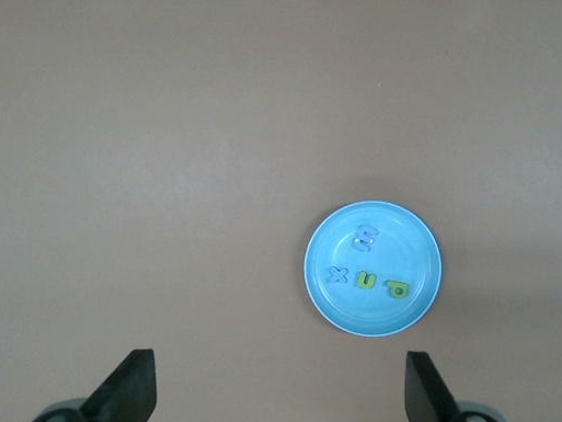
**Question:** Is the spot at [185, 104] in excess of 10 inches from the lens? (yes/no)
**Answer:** yes

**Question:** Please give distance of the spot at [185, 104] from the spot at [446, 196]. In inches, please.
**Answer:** 16.7

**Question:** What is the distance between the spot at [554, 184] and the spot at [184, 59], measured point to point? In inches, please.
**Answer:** 23.5

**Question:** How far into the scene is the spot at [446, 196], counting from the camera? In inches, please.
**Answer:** 24.8

